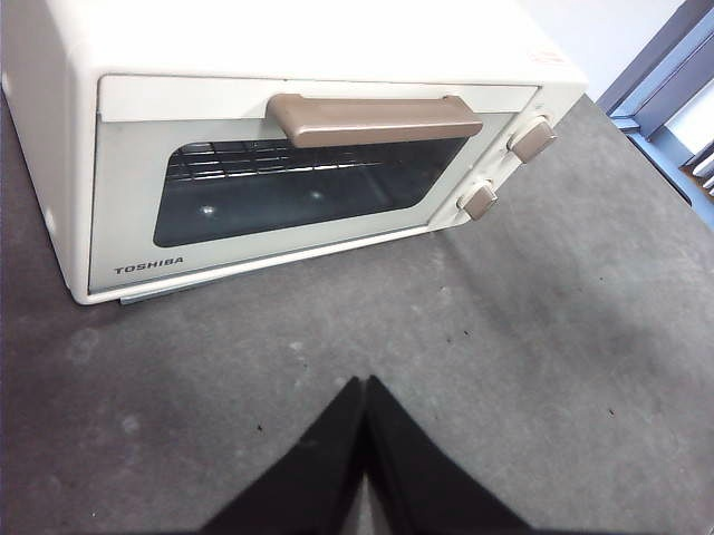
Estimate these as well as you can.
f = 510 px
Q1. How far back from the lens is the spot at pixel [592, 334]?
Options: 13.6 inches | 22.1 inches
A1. 22.1 inches

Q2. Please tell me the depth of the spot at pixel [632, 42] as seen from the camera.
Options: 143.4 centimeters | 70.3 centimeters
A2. 143.4 centimeters

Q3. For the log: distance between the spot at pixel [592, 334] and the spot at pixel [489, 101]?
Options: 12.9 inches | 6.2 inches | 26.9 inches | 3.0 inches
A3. 12.9 inches

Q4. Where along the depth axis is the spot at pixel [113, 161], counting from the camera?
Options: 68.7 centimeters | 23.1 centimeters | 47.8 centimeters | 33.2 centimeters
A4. 23.1 centimeters

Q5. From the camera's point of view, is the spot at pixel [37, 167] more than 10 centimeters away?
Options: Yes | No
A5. Yes

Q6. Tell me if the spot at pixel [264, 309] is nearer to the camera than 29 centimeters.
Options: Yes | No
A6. No

